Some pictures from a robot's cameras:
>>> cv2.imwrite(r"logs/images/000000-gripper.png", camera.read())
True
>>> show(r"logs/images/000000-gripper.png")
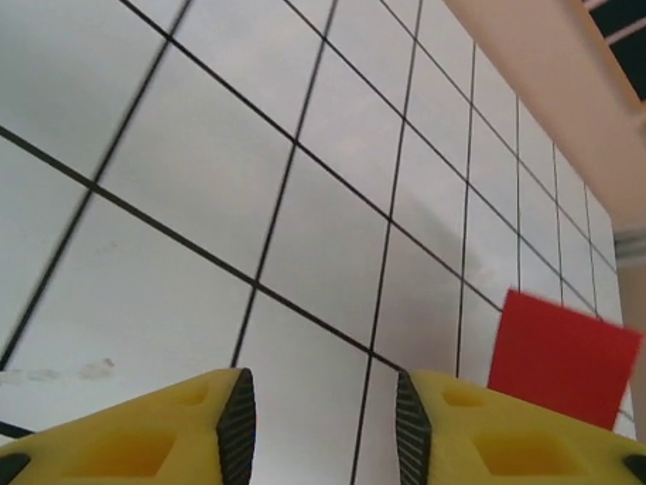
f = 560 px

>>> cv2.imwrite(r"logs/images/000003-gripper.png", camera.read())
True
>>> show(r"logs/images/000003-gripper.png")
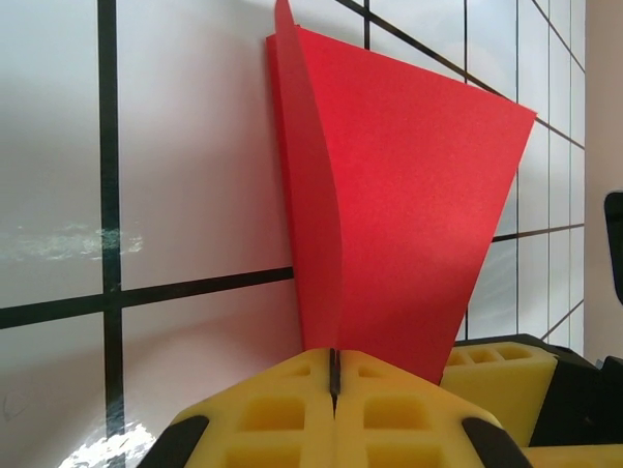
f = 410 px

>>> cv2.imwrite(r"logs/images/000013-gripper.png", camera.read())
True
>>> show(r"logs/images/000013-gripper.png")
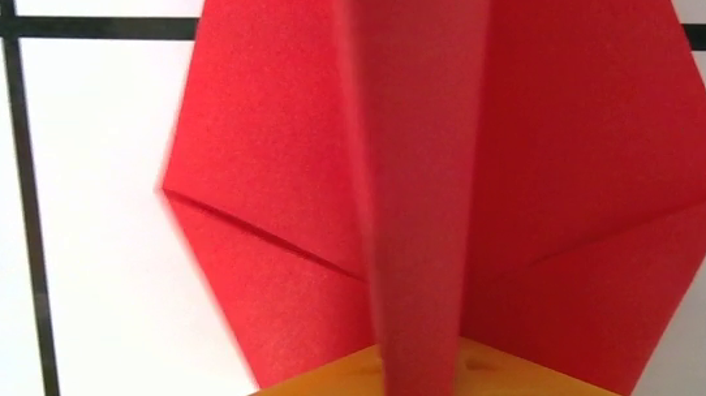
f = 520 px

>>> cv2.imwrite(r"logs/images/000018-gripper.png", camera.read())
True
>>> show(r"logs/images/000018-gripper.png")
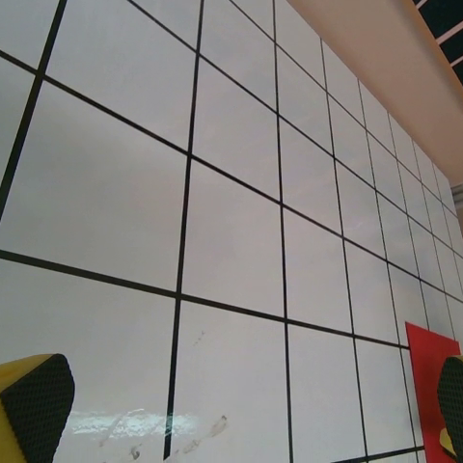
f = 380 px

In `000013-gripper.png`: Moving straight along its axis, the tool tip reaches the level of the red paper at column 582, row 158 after 0.6 centimeters.
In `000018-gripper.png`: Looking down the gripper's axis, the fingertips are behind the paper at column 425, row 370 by 26.5 centimeters.
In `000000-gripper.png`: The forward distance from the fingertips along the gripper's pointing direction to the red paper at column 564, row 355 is 18.8 centimeters.
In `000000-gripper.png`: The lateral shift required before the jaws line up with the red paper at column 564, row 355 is 14.6 centimeters to the right.
